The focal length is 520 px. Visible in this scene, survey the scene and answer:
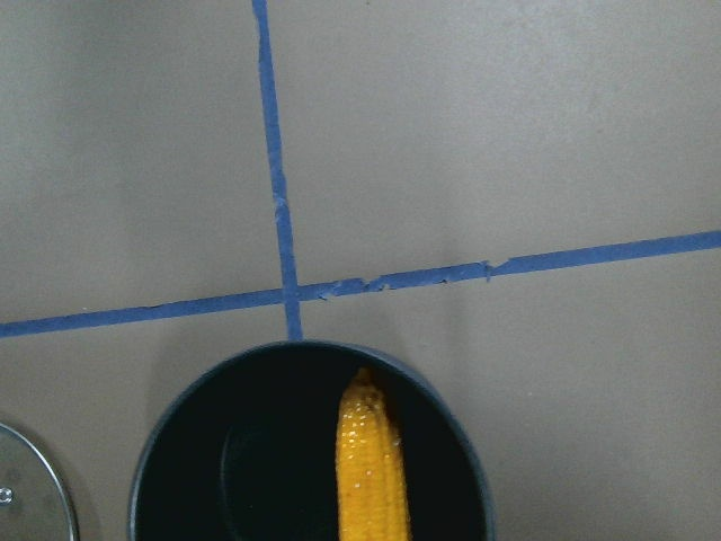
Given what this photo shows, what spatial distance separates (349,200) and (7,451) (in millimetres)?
295

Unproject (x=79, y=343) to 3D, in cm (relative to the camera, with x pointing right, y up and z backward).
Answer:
(-19.5, -5.1, -36.0)

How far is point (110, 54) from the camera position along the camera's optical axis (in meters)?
0.376

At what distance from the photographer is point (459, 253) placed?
0.328 m

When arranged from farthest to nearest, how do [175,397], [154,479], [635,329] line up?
[175,397] > [635,329] > [154,479]

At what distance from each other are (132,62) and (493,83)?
25.4 centimetres

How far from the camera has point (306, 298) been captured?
13.37 inches

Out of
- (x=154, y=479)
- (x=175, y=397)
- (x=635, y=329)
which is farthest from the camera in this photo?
(x=175, y=397)

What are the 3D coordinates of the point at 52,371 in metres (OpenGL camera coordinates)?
(-0.215, -0.071, -0.361)

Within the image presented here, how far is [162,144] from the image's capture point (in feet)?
1.193

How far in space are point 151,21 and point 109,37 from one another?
1.32 inches

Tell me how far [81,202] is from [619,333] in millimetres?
367

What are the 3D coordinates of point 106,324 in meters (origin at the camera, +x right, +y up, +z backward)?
(-0.176, -0.038, -0.358)

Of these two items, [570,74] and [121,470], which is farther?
[121,470]

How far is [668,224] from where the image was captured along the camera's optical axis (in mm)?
311

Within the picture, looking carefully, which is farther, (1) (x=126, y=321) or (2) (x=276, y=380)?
(1) (x=126, y=321)

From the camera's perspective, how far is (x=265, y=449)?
330 mm

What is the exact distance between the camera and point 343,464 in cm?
28.5

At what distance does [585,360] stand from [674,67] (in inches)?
7.38

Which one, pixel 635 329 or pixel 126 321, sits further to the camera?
pixel 126 321

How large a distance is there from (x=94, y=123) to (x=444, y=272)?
0.270m

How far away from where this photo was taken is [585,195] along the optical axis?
0.319 meters

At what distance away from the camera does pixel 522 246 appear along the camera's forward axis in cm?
32.2
